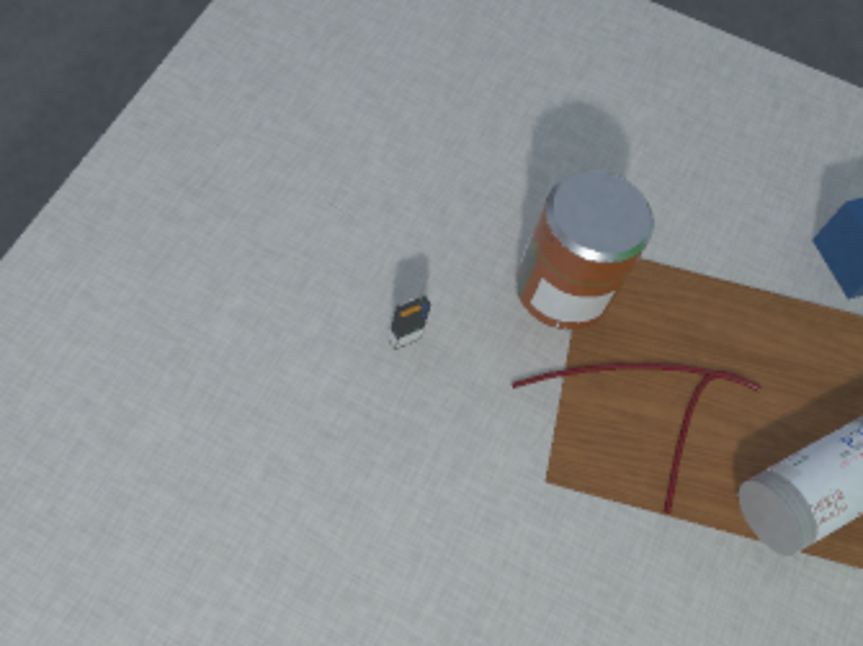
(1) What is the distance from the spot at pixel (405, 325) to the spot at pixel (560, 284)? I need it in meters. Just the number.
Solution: 0.111
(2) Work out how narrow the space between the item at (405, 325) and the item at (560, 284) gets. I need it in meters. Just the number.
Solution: 0.082
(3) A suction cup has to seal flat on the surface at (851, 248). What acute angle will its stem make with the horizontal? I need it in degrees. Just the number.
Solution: 0
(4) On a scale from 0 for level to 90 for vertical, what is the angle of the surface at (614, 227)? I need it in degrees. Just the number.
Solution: 0
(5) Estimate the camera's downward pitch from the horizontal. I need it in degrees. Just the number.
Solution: 62
